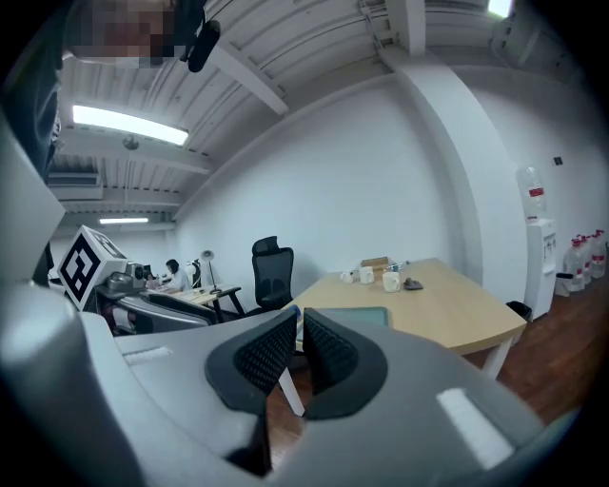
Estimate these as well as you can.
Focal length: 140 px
Prompt: how far apart point (206, 190) and point (224, 199)
I need it in cm.
Response: 71

Prompt: Find the depth of point (422, 258). I need it in cm.
Response: 102

Prompt: Along the viewing direction, how far away is point (228, 135)? I need it in cm.
Response: 201

Prompt: I'd like the distance from the camera to point (358, 147). I need it in cm.
Response: 121

Prompt: Estimate the camera's range to point (206, 190). I need it in cm.
Response: 235

Prompt: Between point (358, 147) and point (225, 162), how far is it? I need it in cm.
Response: 208

Prompt: If I'm looking through this camera, how far away is point (224, 199)? I need it in cm.
Response: 209

